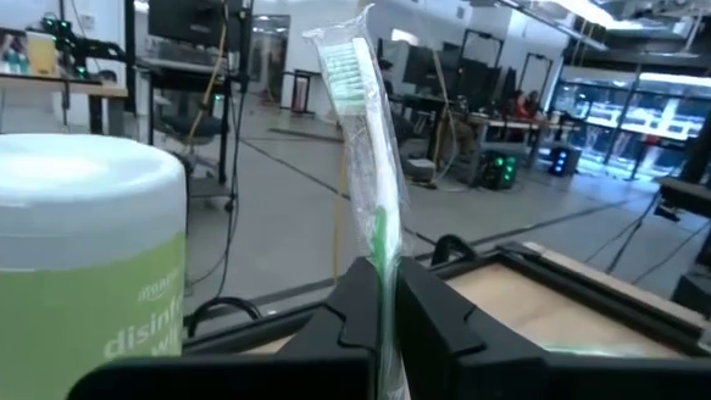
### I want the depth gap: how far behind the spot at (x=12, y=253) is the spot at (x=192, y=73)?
2.3 m farther.

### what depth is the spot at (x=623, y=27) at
5.1 m or so.

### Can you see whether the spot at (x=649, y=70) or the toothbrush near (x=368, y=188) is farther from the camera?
The spot at (x=649, y=70).

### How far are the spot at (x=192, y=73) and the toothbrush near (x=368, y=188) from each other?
Around 2.7 m, point to point.

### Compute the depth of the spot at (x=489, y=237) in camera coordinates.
It's roughly 3.3 m from the lens.

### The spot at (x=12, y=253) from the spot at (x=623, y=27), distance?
Best guess: 6.6 m.

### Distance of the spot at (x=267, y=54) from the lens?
Close to 6.1 m.

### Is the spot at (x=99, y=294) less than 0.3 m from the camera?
Yes.

